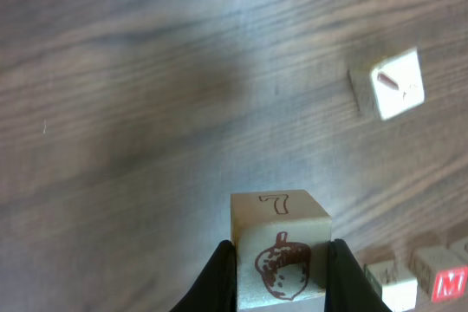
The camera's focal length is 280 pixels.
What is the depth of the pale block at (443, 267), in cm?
23.8
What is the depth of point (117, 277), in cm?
19.9
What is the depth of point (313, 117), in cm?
18.9
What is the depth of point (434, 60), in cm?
19.3
